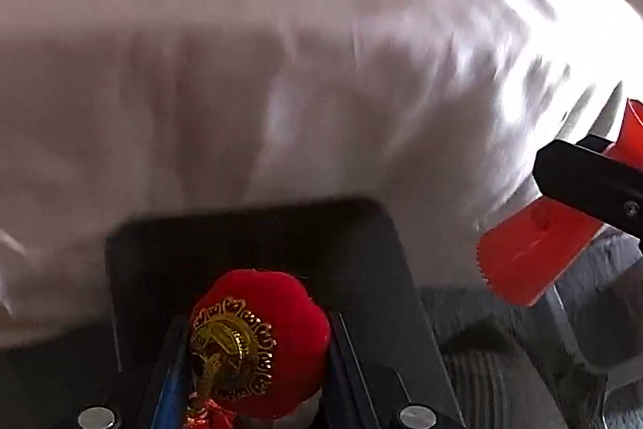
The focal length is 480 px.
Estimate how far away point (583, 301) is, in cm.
61.3
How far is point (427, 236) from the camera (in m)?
0.367
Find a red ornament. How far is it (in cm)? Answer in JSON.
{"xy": [259, 338], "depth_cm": 10.2}
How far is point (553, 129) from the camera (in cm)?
26.6
